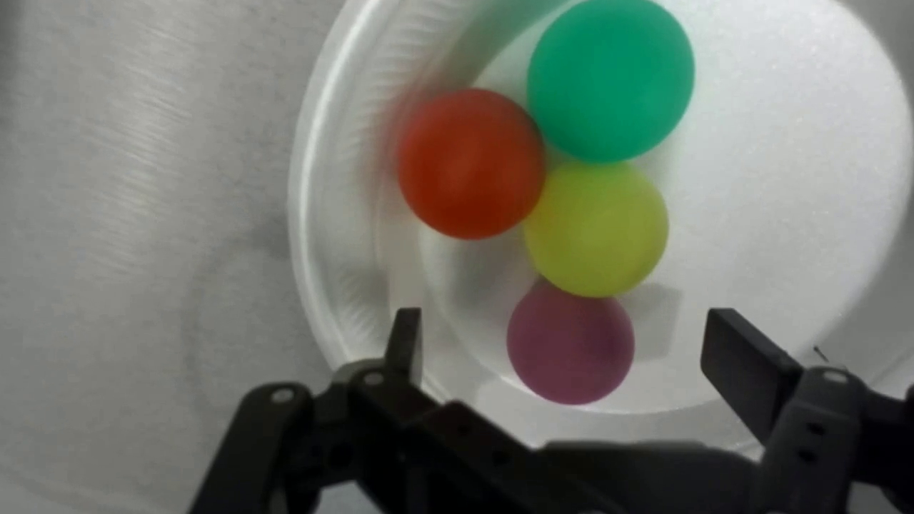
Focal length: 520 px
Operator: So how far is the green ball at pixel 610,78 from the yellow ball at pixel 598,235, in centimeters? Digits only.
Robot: 3.9
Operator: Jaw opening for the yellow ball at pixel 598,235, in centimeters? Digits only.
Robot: 3.7
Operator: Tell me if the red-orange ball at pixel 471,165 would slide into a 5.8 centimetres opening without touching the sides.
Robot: Yep
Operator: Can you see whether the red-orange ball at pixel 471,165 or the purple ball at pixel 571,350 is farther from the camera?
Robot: purple ball
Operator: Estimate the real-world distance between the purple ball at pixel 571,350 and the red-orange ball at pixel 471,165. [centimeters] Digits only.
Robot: 6.4
